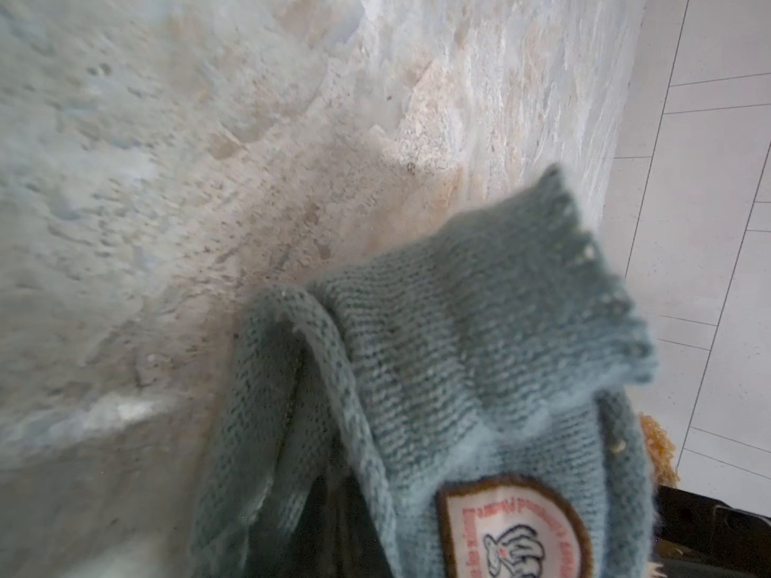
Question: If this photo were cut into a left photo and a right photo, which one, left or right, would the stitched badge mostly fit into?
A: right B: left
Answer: A: right

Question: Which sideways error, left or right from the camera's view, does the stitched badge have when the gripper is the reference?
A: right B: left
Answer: A: right

